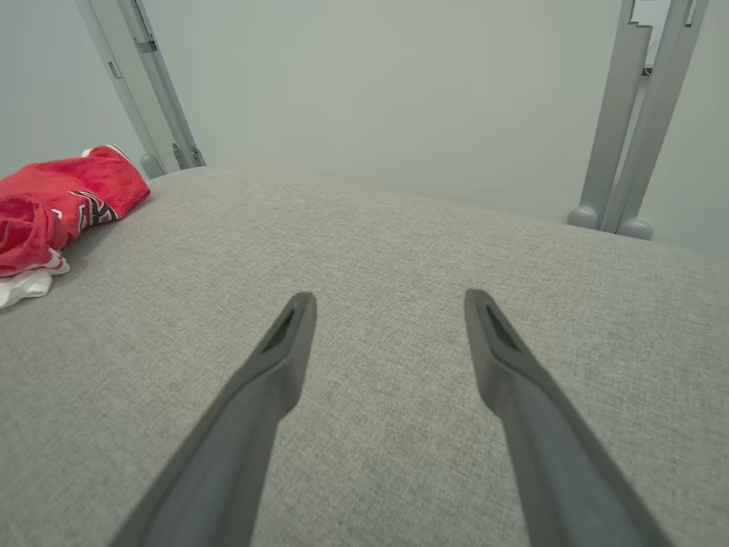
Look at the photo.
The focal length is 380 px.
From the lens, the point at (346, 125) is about 70.2cm away.
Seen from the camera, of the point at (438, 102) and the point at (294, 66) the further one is the point at (294, 66).
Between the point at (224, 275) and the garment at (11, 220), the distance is 15.9cm.
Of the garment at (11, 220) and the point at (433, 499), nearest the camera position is the point at (433, 499).
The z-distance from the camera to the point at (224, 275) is 26.2cm.
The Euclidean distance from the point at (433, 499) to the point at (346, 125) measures 67.6cm.
